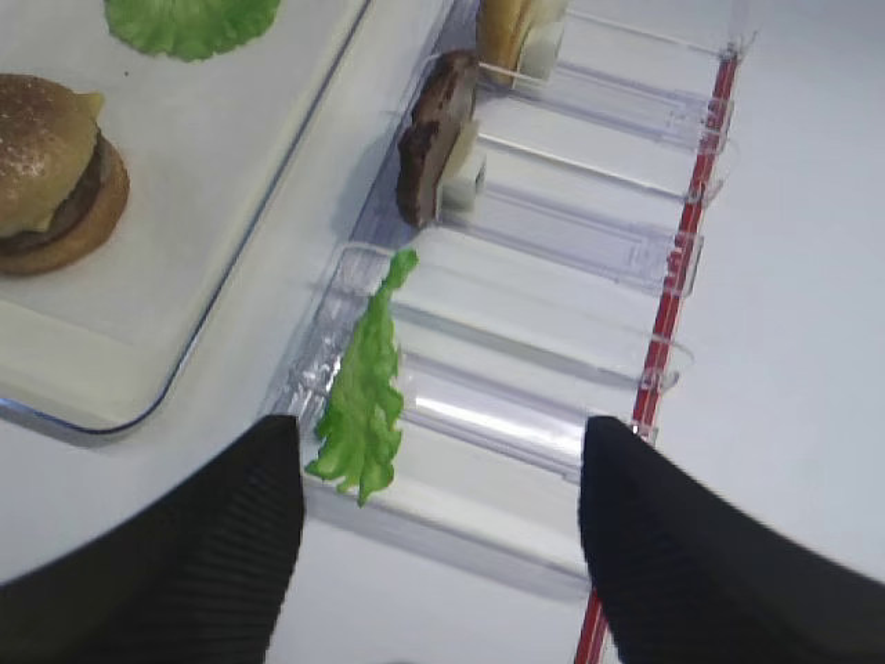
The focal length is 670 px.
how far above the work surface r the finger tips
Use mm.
217
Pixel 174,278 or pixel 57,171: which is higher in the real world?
pixel 57,171
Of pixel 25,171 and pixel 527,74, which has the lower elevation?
pixel 527,74
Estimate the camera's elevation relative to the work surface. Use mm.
340
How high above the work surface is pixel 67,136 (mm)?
63
